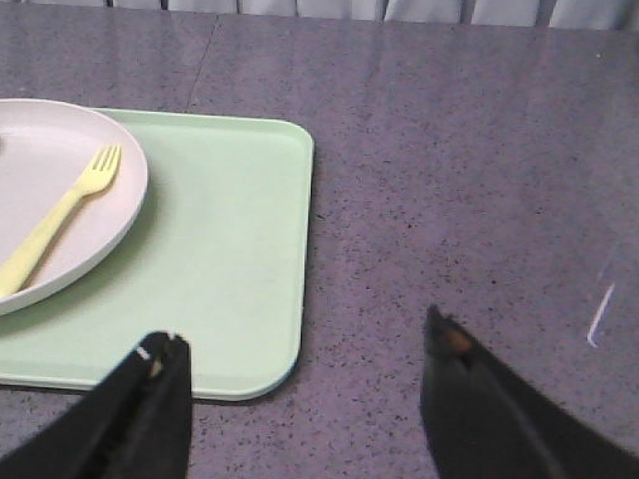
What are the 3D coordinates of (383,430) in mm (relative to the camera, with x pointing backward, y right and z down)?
(-329, 32, 98)

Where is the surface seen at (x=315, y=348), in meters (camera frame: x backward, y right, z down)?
(-0.363, -0.003, 0.063)

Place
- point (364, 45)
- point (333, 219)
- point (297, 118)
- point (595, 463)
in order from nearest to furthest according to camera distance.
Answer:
point (595, 463)
point (333, 219)
point (297, 118)
point (364, 45)

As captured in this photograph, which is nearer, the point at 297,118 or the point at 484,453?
the point at 484,453

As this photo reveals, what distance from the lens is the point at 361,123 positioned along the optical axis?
542 mm

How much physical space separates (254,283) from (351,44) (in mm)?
361

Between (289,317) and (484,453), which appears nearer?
(484,453)

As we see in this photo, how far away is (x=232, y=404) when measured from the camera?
334 mm

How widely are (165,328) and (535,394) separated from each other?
11.86 inches

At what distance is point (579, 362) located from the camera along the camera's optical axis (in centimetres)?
36.9

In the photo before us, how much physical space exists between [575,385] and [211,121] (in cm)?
33.1

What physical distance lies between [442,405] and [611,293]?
348 mm

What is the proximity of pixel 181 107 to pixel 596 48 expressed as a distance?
1.470 feet

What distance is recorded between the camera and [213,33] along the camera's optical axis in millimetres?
655

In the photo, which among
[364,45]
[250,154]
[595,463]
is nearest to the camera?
[595,463]

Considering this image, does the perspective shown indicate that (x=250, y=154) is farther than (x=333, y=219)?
Yes

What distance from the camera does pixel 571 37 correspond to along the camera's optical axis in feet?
2.27

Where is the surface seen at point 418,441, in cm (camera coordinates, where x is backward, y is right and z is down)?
(-32.6, 5.0, 10.2)

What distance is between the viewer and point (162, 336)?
110 mm

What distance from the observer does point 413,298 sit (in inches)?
15.60

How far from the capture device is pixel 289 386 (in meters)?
0.34

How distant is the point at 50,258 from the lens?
0.39 metres

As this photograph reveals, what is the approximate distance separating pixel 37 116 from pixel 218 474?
1.052 feet
